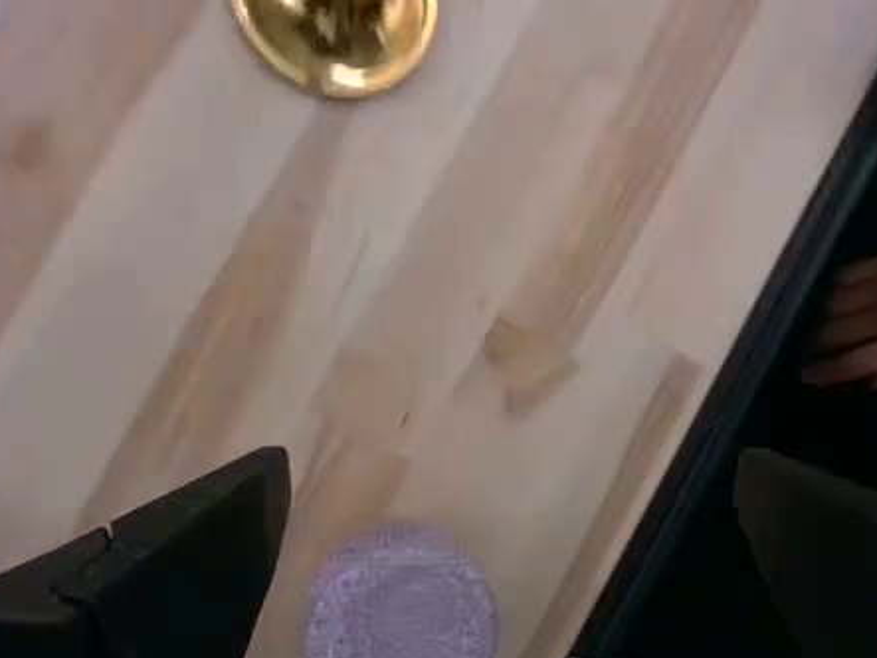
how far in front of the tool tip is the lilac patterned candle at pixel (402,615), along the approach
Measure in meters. Still 0.077 meters.
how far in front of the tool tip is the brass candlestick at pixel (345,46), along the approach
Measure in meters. Still 0.145 meters.
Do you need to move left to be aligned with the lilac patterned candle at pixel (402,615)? Yes.
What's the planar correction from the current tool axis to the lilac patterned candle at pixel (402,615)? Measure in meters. Move the gripper 0.029 meters to the left and 0.099 meters down.
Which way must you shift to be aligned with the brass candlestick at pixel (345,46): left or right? Left, judging by the image.
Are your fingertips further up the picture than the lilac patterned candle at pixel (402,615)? Yes.
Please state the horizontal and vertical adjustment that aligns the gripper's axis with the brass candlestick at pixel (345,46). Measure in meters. The sideways and vertical offset from the gripper's axis to the brass candlestick at pixel (345,46) is 0.049 meters to the left and 0.082 meters up.
